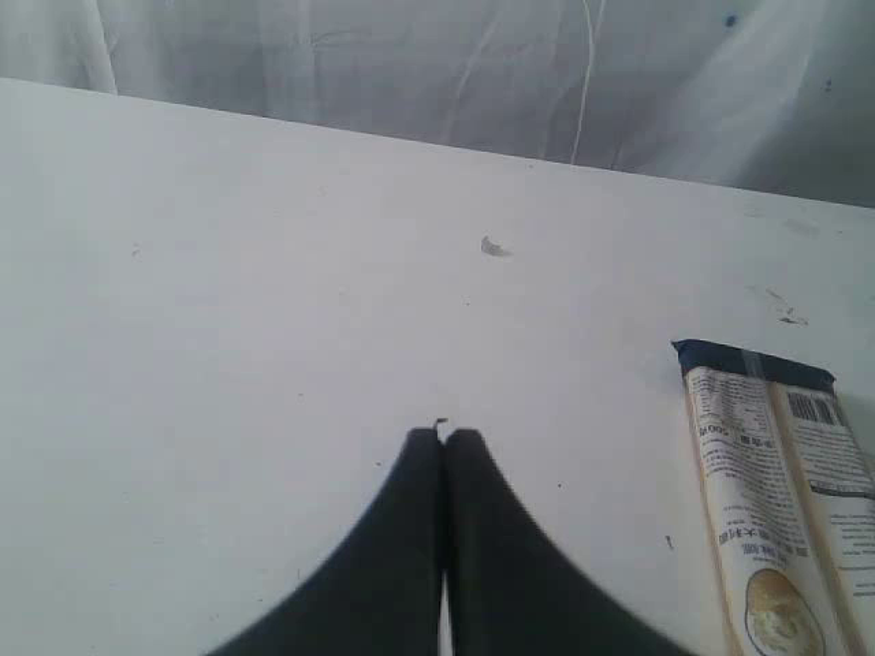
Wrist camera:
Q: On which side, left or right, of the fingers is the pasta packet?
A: Right
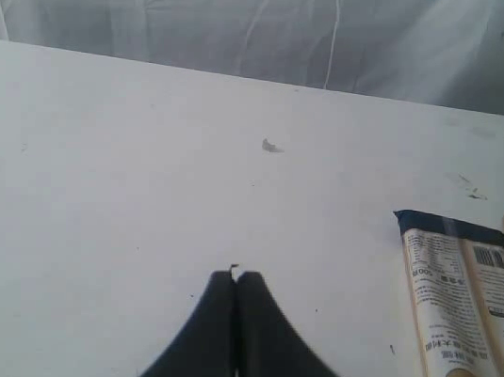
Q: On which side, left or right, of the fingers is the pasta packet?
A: Right
